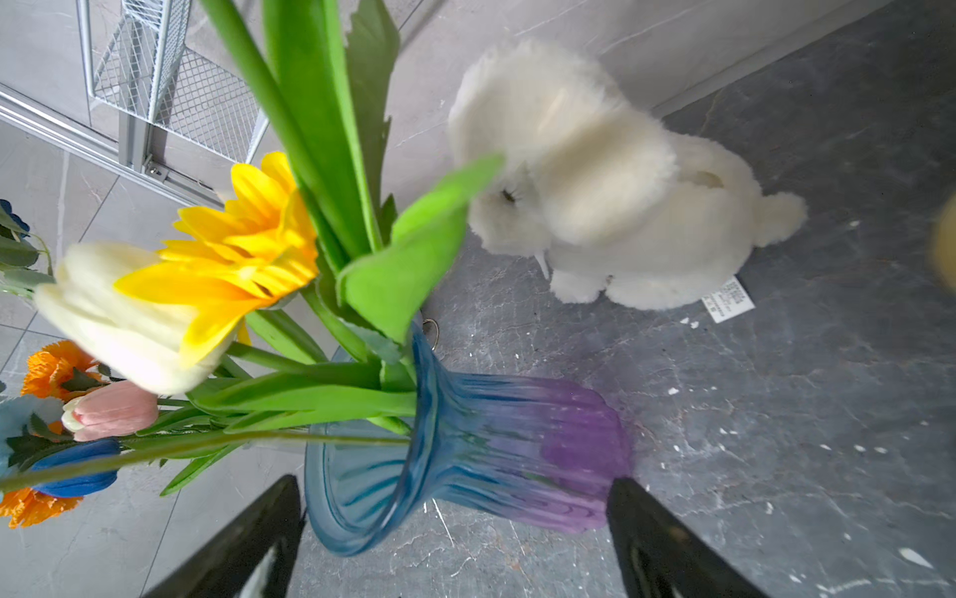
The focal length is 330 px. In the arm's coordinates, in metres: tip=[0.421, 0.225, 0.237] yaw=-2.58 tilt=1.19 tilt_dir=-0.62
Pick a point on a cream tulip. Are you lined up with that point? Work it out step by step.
Cream tulip: pixel (119, 322)
Going straight down, the gripper lands at: (684, 515)
Error right in the image ≈ -0.034 m
Error up in the image ≈ 0.029 m
Image right, in the arm's axes = (cos(yaw), sin(yaw)) = (cos(-2.58), sin(-2.58)) = (-0.846, -0.533)
Image up, in the arm's axes = (-sin(yaw), cos(yaw)) = (0.533, -0.846)
Move = error right × image right + error up × image up = -0.034 × (-0.846, -0.533) + 0.029 × (0.533, -0.846) = (0.044, -0.006) m
Target = tip + move = (0.421, 0.225) + (0.044, -0.006) = (0.465, 0.219) m
Length of the move = √(0.044² + (-0.006)²) = 0.044 m
Lined up (within 0.02 m)? 0.044 ≥ 0.02, so no
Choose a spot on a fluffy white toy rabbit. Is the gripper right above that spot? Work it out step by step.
Fluffy white toy rabbit: pixel (595, 197)
Going straight down, the gripper lands at: (684, 515)
Error right in the image ≈ 0.044 m (measured in the arm's xy plane; from this camera angle, the point appears left of the landing spot)
Error up in the image ≈ 0.114 m
Image right, in the arm's axes = (cos(yaw), sin(yaw)) = (cos(-2.58), sin(-2.58)) = (-0.846, -0.533)
Image up, in the arm's axes = (-sin(yaw), cos(yaw)) = (0.533, -0.846)
Move = error right × image right + error up × image up = 0.044 × (-0.846, -0.533) + 0.114 × (0.533, -0.846) = (0.024, -0.120) m
Target = tip + move = (0.421, 0.225) + (0.024, -0.120) = (0.445, 0.105) m
Length of the move = √(0.024² + (-0.120)²) = 0.122 m
Lined up (within 0.02 m)? 0.122 ≥ 0.02, so no
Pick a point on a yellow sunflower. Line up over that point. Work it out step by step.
Yellow sunflower: pixel (242, 248)
Going straight down, the gripper lands at: (684, 515)
Error right in the image ≈ -0.018 m
Error up in the image ≈ 0.050 m
Image right, in the arm's axes = (cos(yaw), sin(yaw)) = (cos(-2.58), sin(-2.58)) = (-0.846, -0.533)
Image up, in the arm's axes = (-sin(yaw), cos(yaw)) = (0.533, -0.846)
Move = error right × image right + error up × image up = -0.018 × (-0.846, -0.533) + 0.050 × (0.533, -0.846) = (0.042, -0.033) m
Target = tip + move = (0.421, 0.225) + (0.042, -0.033) = (0.463, 0.192) m
Length of the move = √(0.042² + (-0.033)²) = 0.053 m
Lined up before the move (within 0.02 m)? 0.053 ≥ 0.02, so no
